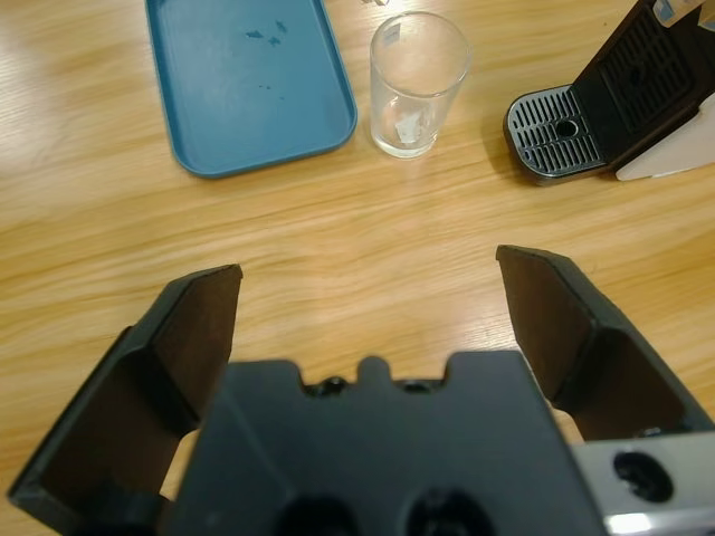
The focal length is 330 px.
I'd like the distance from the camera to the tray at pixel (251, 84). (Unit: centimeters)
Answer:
31.7cm.
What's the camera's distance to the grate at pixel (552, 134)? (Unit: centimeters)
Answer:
29.4cm.
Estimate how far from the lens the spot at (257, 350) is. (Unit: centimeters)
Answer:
27.9cm.
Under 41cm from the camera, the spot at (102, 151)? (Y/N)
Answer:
Y.
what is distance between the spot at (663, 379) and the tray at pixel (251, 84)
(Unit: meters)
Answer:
0.372m.
